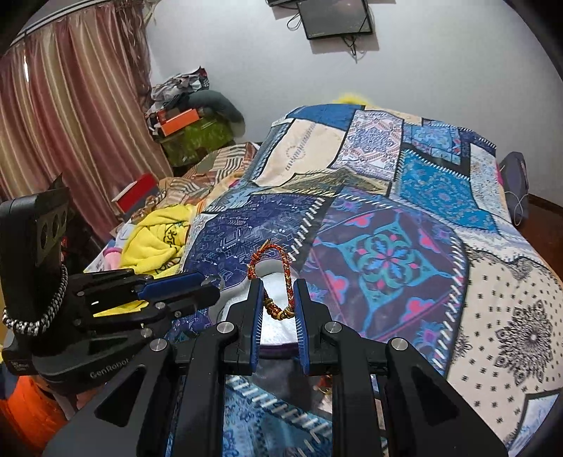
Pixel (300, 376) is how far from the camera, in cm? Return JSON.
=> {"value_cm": 16.5}
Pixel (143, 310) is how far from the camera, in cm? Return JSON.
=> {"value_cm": 11.1}
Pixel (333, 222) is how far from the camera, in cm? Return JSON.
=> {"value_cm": 27.1}
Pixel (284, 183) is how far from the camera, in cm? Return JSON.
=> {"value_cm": 48.9}
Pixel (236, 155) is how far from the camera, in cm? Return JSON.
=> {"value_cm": 102.6}
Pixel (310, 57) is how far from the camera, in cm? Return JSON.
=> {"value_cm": 102.6}
